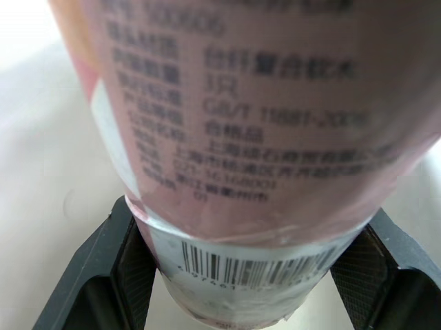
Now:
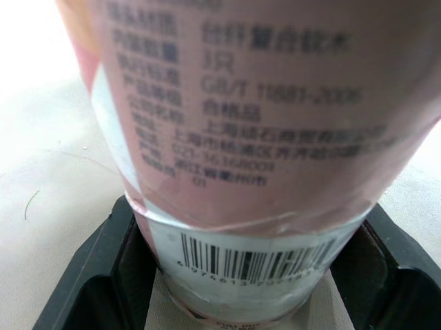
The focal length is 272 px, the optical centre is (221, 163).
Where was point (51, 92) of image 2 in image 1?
[64, 101]
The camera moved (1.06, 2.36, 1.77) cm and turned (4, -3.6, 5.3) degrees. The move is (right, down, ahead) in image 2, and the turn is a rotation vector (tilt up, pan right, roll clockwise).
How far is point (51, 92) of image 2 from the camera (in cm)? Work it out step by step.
Same point in image 1: (64, 101)
Lens distortion: small
With the camera's turn undone = (64, 101) rotated by (-4, 3.6, -5.3) degrees = (84, 136)
Shift in y = 136 - 92 = 44 px
Pixels from centre = 136 - 163 = -27 px
Depth = (focal length * move down - pixels from centre * move ahead) / shift = (272 * 2.36 - (-27) * 1.77) / 44 = (641.92 - (-47.79)) / 44 = 689.71 / 44 = 15.7 cm
